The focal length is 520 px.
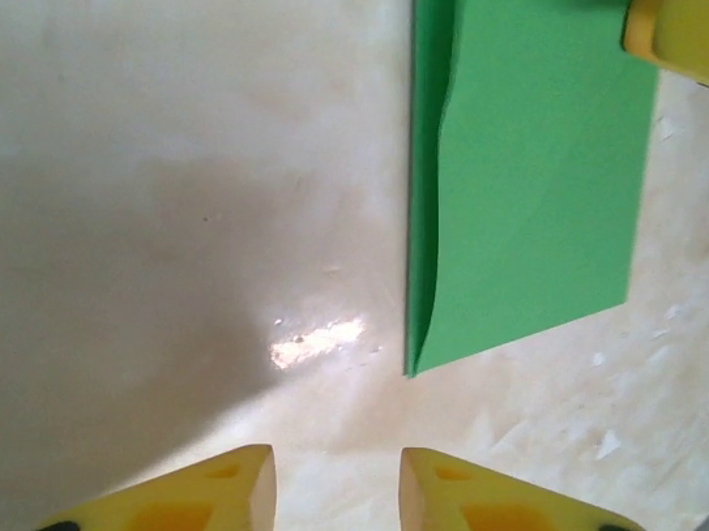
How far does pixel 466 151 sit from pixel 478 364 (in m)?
0.058

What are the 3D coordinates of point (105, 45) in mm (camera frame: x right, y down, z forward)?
(-38, -34, 78)

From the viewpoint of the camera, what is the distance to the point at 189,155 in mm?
88

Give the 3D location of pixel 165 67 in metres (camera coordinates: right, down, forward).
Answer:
(-0.031, -0.032, 0.083)

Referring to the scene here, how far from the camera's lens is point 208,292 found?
3.76 inches

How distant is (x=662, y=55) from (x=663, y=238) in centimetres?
9.4

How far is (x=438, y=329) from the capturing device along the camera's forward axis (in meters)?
0.131

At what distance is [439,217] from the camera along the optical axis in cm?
12.3

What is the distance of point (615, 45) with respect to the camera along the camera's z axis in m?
0.145

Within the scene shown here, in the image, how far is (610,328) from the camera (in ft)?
0.586

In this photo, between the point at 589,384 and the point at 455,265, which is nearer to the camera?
the point at 455,265

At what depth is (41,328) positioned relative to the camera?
3.18 inches

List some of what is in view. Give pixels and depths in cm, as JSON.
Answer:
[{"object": "sheet", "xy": [532, 163], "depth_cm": 13.7}]

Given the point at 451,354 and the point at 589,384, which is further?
the point at 589,384

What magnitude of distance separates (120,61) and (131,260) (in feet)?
0.104

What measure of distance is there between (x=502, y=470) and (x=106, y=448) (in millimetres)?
120

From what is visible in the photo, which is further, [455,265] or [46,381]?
[455,265]

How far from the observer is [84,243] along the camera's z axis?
8.2cm
